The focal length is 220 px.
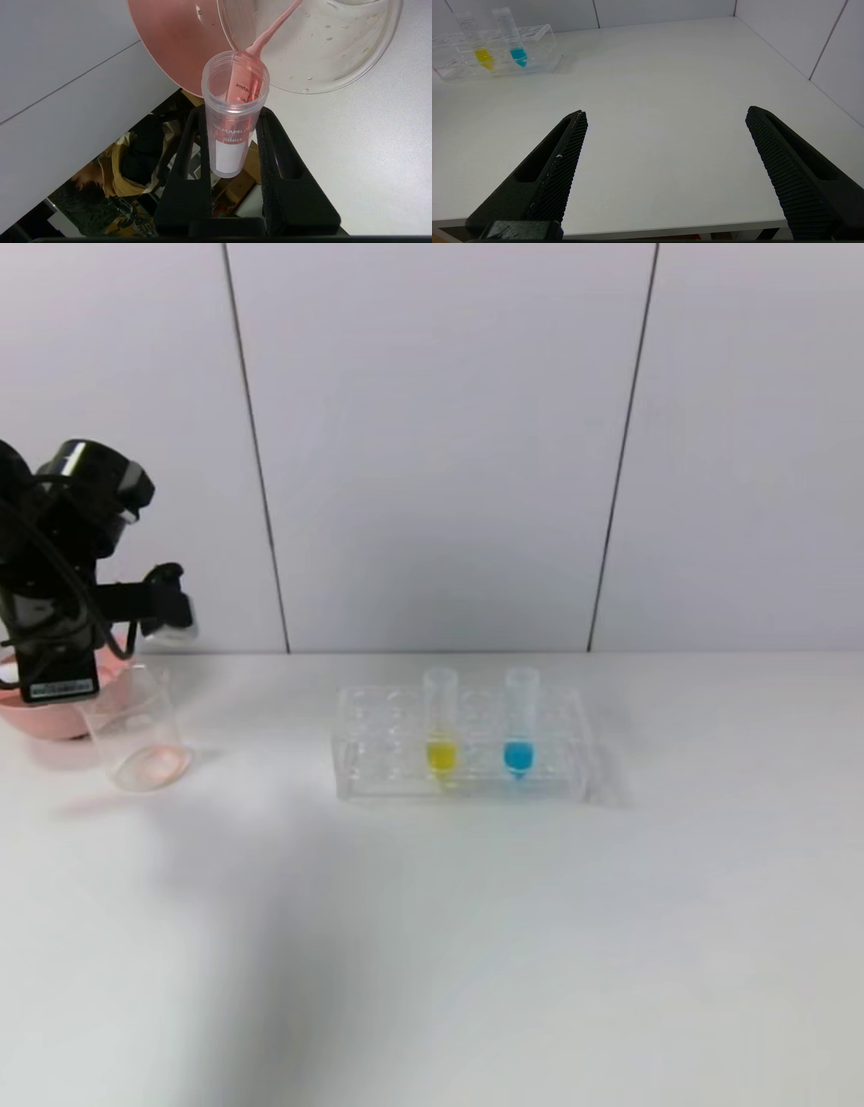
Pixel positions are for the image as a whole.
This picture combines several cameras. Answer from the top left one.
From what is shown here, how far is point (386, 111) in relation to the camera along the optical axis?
0.204 m

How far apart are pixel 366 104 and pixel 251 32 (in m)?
0.133

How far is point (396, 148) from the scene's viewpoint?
0.220m

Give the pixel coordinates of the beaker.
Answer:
(313, 51)

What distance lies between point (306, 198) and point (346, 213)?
358 mm

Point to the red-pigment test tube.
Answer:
(231, 148)

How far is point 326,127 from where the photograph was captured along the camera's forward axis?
0.873 ft

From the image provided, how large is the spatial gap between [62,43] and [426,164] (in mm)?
442

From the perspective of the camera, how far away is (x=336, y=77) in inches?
4.16

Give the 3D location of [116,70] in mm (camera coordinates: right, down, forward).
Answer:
(-196, -99, 436)

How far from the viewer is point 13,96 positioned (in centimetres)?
29.4

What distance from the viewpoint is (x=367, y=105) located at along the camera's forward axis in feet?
0.696

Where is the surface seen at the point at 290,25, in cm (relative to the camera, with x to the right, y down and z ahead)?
(7.7, -9.5, 21.6)

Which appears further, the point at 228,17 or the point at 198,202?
the point at 228,17

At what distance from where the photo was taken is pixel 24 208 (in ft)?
1.858

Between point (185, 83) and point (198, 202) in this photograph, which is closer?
point (198, 202)

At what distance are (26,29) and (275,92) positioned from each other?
300 mm

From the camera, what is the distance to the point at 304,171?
8.0 cm

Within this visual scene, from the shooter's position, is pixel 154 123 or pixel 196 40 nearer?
pixel 196 40
